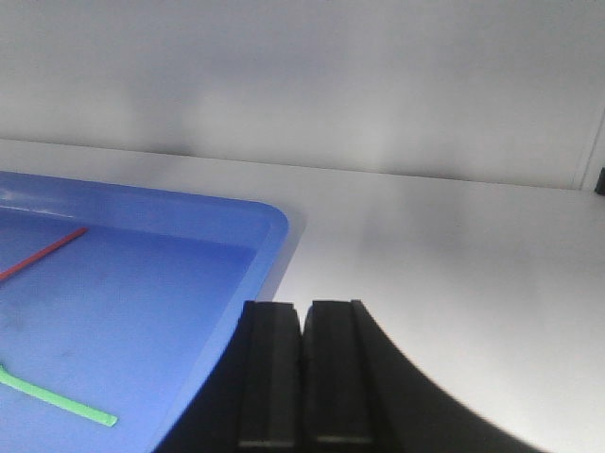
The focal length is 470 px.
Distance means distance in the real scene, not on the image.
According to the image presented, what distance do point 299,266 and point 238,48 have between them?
23.6 cm

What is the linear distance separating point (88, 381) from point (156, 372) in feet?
0.13

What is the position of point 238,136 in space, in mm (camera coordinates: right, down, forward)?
(-71, -83, 519)

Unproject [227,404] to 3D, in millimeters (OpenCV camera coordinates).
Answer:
(-12, 31, 75)

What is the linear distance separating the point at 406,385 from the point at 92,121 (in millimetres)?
562

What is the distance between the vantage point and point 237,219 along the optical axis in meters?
0.38

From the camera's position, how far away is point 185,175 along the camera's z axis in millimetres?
498

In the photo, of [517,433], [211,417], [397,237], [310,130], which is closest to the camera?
[211,417]

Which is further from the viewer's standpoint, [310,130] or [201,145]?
[201,145]

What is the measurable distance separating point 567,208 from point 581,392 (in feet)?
0.68

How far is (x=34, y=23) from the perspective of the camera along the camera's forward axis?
502mm

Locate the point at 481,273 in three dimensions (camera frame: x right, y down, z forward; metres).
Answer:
(0.133, 0.046, 0.350)

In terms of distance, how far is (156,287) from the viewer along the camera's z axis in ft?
1.12

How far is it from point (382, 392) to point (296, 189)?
0.39 metres

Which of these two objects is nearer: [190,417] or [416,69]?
[190,417]

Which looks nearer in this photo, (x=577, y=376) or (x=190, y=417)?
(x=190, y=417)

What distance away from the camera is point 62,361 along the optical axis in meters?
0.29

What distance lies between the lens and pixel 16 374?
0.28 m

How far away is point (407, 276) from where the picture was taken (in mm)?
348

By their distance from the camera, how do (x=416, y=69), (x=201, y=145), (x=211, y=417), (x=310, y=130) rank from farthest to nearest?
(x=201, y=145) → (x=310, y=130) → (x=416, y=69) → (x=211, y=417)

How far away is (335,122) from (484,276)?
22.0cm

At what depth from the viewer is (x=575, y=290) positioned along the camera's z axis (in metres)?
0.33

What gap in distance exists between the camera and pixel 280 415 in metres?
0.07
